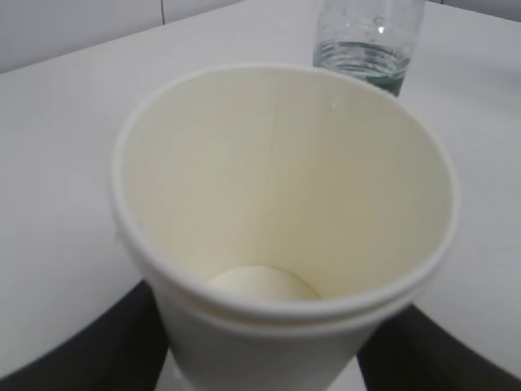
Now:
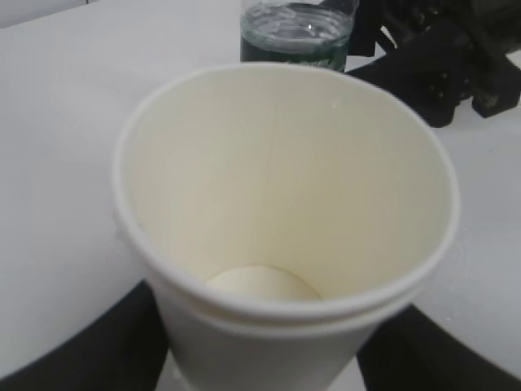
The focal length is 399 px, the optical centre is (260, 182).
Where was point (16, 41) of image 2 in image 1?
[106, 58]
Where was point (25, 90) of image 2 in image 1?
[117, 102]
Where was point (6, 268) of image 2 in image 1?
[113, 248]
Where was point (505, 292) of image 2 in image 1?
out of view
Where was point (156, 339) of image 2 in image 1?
on the gripper
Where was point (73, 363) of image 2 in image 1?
on the gripper
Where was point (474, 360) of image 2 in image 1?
on the gripper
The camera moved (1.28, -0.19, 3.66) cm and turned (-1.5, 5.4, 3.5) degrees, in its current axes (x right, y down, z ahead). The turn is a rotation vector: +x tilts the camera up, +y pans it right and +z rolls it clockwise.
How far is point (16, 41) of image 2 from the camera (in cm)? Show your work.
Same point in image 1: (106, 58)
Lens distortion: small
Without the rotation = (106, 58) rotated by (1.5, -5.4, -3.5) degrees = (51, 52)
Disparity in x = 51 − 16 = 35 px
Pixels from centre = 51 − 260 = -209 px
Depth = (focal length × move right − pixels from centre × move ahead) ÷ disparity = (399 × 1.28 − (-209) × 3.66) ÷ 35 = (510.72 − (-764.94)) ÷ 35 = 1275.66 ÷ 35 = 36.4 cm
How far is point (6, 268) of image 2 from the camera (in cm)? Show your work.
Same point in image 1: (113, 248)
Lens distortion: small
Without the rotation = (113, 248) rotated by (1.5, -5.4, -3.5) degrees = (74, 250)
Disparity in x = 74 − 6 = 68 px
Pixels from centre = 74 − 260 = -186 px
Depth = (focal length × move right − pixels from centre × move ahead) ÷ disparity = (399 × 1.28 − (-186) × 3.66) ÷ 68 = (510.72 − (-680.76)) ÷ 68 = 1191.48 ÷ 68 = 17.5 cm
